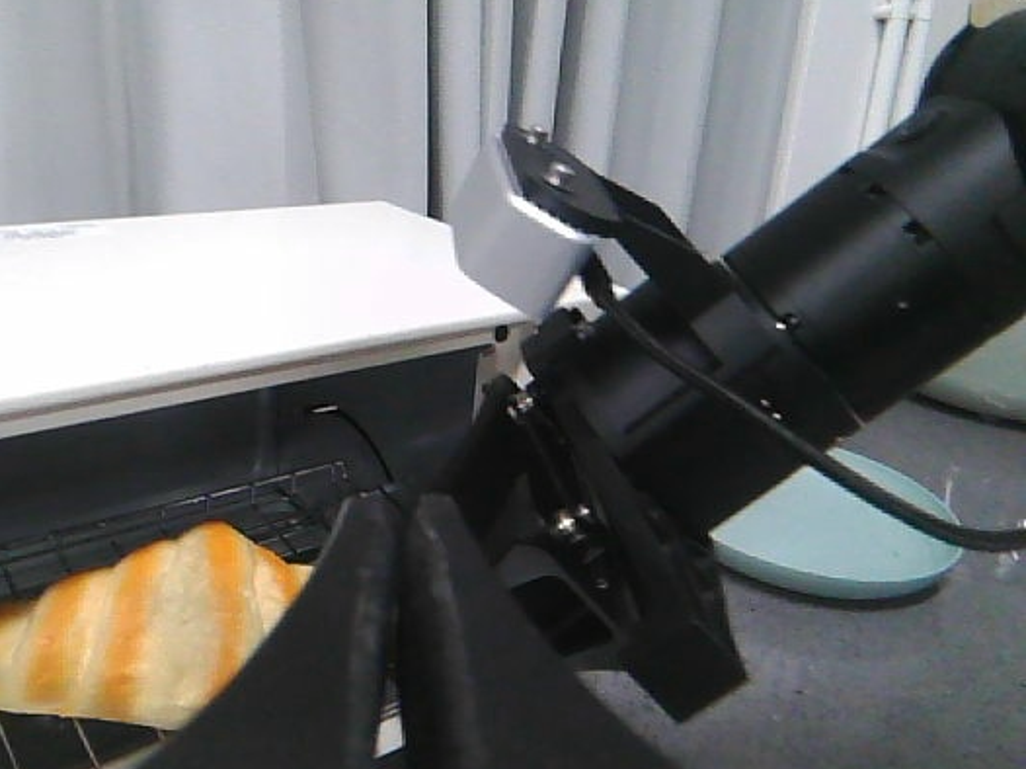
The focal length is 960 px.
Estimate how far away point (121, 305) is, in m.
0.364
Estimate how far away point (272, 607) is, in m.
0.349
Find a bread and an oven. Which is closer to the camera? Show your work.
Bread: at (139, 639), depth ≈ 32.9 cm
Oven: at (18, 404), depth ≈ 28.4 cm
Comparison: 28.4 < 32.9
Closer to the camera: oven
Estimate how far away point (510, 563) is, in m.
0.258
